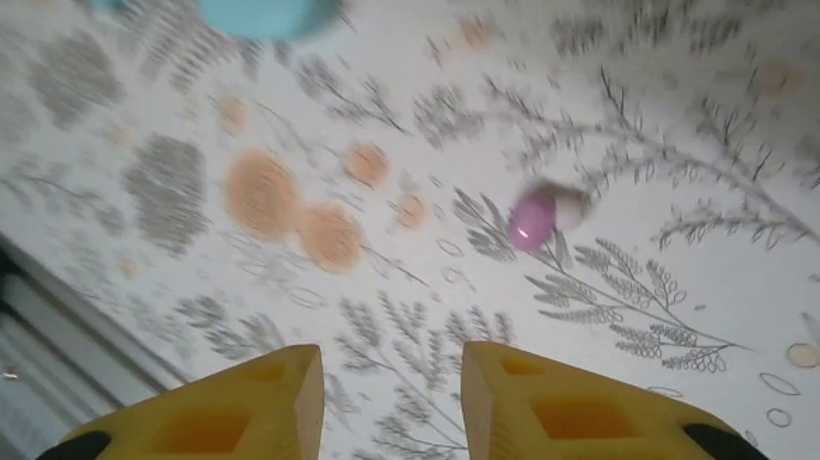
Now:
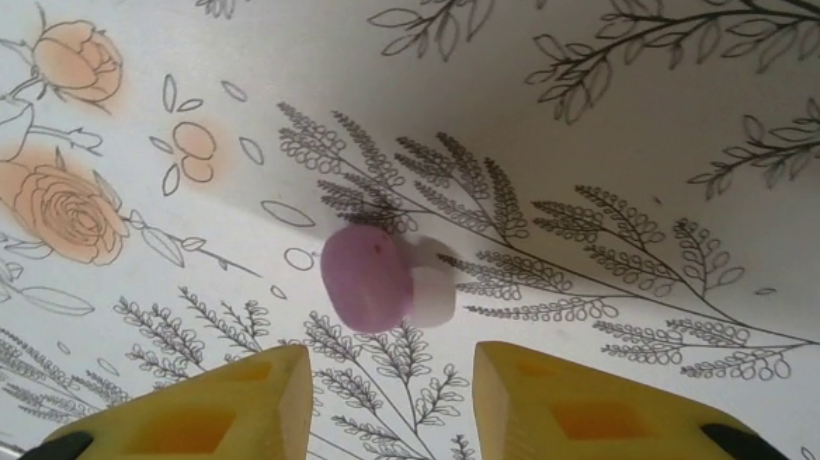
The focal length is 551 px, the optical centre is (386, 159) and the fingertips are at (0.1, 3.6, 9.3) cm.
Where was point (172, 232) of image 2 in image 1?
[385, 255]
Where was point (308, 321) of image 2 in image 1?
[448, 317]
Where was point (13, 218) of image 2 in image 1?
[302, 243]
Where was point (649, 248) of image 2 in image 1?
[635, 277]
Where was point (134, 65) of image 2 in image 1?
[392, 167]
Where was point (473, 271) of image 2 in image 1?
[544, 287]
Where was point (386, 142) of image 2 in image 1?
[504, 211]
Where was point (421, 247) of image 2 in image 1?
[517, 271]
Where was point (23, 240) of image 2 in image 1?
[302, 257]
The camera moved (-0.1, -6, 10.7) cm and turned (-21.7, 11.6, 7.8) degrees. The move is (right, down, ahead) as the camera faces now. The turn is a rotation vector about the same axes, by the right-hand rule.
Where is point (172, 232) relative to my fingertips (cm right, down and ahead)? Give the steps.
Match in image 1: (385, 255)
Lens distortion: small
Without the rotation = (385, 255) rotated by (21.7, -11.6, -7.8) degrees = (269, 51)
Disparity in y = 51 - 232 = -181 px
Pixels from centre = 51 - 159 = -108 px
Depth = (focal length · move down - pixels from centre · move ahead) / disparity = (551 · (-6) - (-108) · 10.7) / (-181) = (-3306 - (-1155.6)) / (-181) = -2150.4 / (-181) = 11.9 cm
Right of the camera = (x - centre x) · depth / focal length = (172 - 386) · 11.9 / 551 = -4.6 cm
Down from the camera = (y - centre y) · depth / focal length = (232 - 159) · 11.9 / 551 = 1.6 cm
From the fingertips = (right, down, depth) - fingertips = (-4.6, 1.6, 11.9) - (0.1, 3.6, 9.3) = (-4.7, -2.0, 2.6) cm
Would the fingertips close on that exact spot? no
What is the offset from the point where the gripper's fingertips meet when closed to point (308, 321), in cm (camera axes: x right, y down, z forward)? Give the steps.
Match in image 1: (448, 317)
Lens distortion: small
Without the rotation = (448, 317) rotated by (21.7, -11.6, -7.8) degrees = (341, 102)
Disparity in y = 102 - 321 = -219 px
Pixels from centre = 102 - 159 = -57 px
Depth = (focal length · move down - pixels from centre · move ahead) / disparity = (551 · (-6) - (-57) · 10.7) / (-219) = (-3306 - (-609.9)) / (-219) = -2696.1 / (-219) = 12.3 cm
Right of the camera = (x - centre x) · depth / focal length = (308 - 386) · 12.3 / 551 = -1.7 cm
Down from the camera = (y - centre y) · depth / focal length = (321 - 159) · 12.3 / 551 = 3.6 cm
From the fingertips = (right, down, depth) - fingertips = (-1.7, 3.6, 12.3) - (0.1, 3.6, 9.3) = (-1.8, 0.0, 3.0) cm
Would the fingertips close on that exact spot? no
